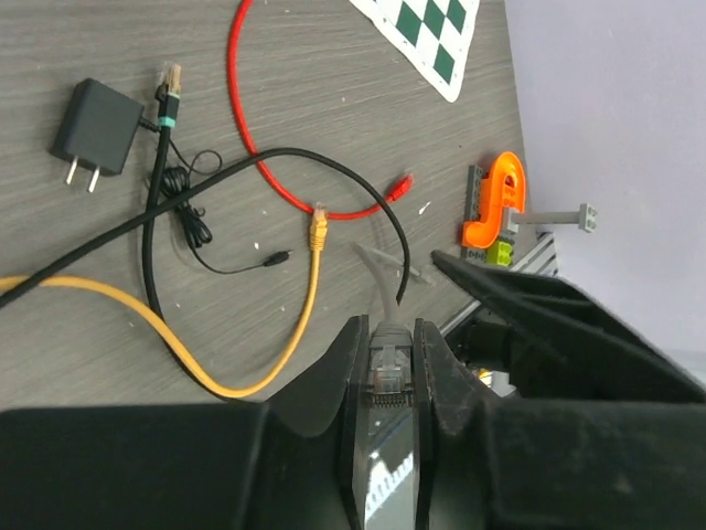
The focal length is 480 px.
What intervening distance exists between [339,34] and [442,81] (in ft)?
0.56

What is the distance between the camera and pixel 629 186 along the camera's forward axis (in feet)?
2.29

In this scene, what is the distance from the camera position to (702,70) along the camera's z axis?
1.912 ft

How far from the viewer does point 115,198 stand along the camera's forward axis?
0.34 meters

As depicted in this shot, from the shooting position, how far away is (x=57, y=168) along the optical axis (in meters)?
0.31

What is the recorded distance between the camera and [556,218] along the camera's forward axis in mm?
600

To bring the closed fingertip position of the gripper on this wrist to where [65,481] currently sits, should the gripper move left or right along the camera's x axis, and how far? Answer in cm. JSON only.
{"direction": "left", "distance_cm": 2.9}

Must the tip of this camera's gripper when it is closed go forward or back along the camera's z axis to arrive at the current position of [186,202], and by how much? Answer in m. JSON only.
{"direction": "forward", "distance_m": 0.208}

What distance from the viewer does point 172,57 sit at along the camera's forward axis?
356mm

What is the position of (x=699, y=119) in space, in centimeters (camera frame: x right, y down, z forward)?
(47.4, -19.9, 60.6)

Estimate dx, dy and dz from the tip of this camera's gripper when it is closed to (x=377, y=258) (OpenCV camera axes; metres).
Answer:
(0.018, -0.025, 0.368)

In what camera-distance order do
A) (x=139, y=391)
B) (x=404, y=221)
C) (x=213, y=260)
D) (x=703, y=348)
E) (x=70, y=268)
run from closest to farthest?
(x=70, y=268), (x=139, y=391), (x=213, y=260), (x=404, y=221), (x=703, y=348)

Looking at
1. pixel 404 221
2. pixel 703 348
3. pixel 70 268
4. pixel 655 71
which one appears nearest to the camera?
pixel 70 268

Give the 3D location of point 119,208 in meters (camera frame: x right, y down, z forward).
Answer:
(-0.157, -0.038, 0.337)

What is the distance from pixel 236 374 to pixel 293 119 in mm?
227

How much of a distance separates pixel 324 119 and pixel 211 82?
11.5cm

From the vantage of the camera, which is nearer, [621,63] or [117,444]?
[117,444]

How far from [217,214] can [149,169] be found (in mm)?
60

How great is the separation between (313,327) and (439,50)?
1.215 ft

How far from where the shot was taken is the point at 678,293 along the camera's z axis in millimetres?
714

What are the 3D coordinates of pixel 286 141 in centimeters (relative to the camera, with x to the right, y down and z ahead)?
(-5.8, -10.8, 42.8)

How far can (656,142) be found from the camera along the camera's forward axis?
0.65 m

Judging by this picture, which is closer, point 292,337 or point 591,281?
point 292,337

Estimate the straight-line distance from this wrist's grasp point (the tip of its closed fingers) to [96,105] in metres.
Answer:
0.25

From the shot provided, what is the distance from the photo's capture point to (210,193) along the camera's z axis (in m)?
0.38

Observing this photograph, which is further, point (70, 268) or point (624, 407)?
point (70, 268)

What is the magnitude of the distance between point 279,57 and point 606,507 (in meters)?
0.44
